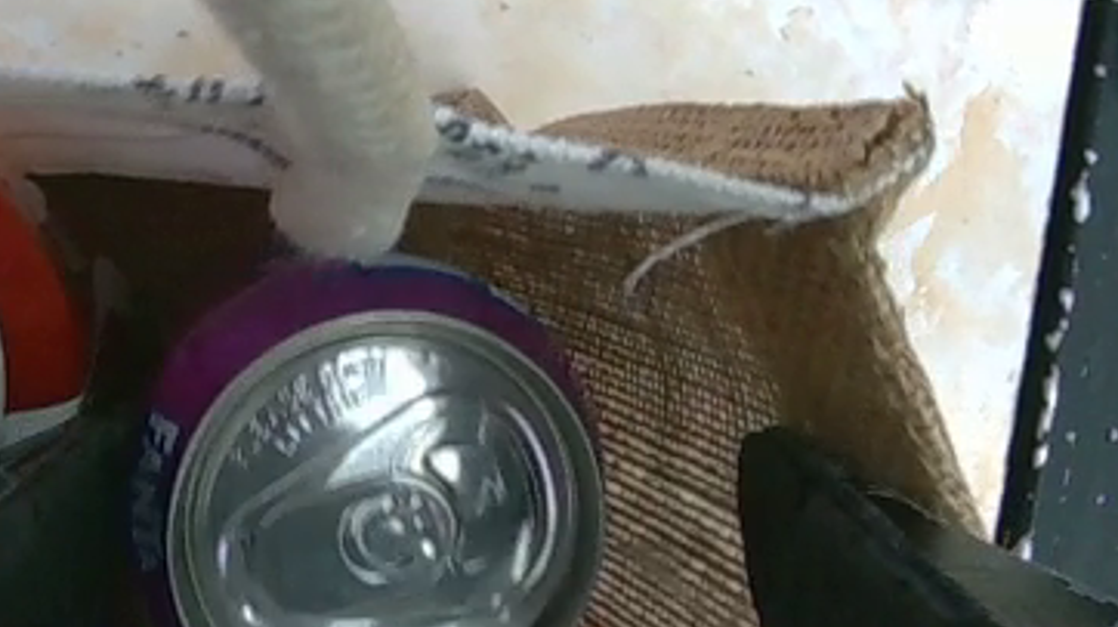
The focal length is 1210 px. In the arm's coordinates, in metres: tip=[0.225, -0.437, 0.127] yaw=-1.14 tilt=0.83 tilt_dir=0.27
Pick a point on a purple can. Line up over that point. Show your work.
Purple can: at (365, 504)
Going straight down, the gripper lands at: (434, 453)
Offset right in the image ≈ -0.011 m
Offset up in the image ≈ -0.002 m
Image right, in the arm's axes = (cos(yaw), sin(yaw)) = (cos(-1.14), sin(-1.14)) = (0.418, -0.909)
Image up, in the arm's axes = (-sin(yaw), cos(yaw)) = (0.909, 0.418)
Move = offset right × image right + offset up × image up = -0.011 × (0.418, -0.909) + (-0.002) × (0.909, 0.418) = (-0.006, 0.009) m
New position = tip + move = (0.225, -0.437) + (-0.006, 0.009) = (0.219, -0.428) m
Length of the move = √((-0.006)² + 0.009²) = 0.011 m
Lined up before moving (within 0.02 m)? 0.011 < 0.02, so yes
